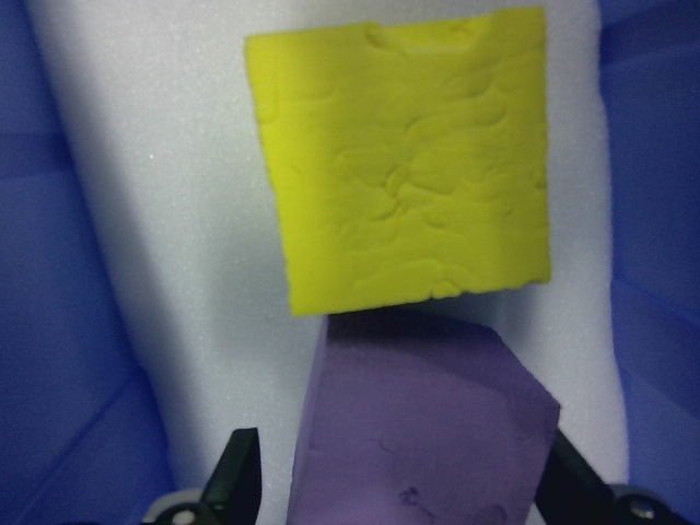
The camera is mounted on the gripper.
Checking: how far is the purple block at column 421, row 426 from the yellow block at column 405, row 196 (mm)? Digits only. 54
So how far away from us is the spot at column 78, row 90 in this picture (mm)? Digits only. 157
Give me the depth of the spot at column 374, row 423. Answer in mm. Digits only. 120
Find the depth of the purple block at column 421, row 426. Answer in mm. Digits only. 120
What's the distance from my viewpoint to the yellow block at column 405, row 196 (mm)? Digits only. 108
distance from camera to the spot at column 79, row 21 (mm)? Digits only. 152
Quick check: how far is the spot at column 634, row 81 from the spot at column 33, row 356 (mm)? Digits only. 181
